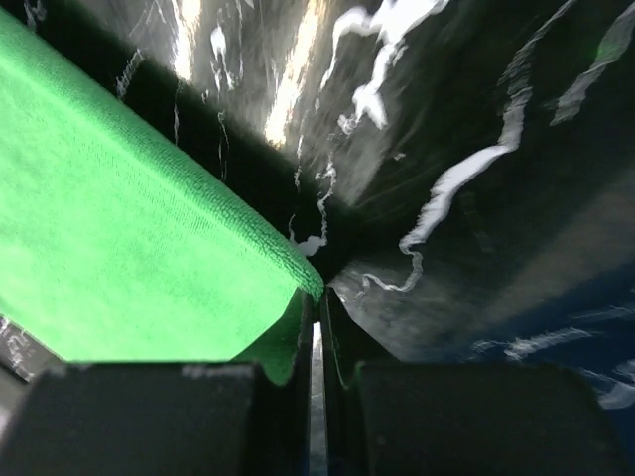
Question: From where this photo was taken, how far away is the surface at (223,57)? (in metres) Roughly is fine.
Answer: 0.14

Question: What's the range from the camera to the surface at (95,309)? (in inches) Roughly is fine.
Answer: 9

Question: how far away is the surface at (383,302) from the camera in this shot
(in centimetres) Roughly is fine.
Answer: 16

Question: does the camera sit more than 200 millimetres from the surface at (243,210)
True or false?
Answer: False

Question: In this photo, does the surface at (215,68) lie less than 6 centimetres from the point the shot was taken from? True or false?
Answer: False

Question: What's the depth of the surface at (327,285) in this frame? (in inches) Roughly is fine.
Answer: 7

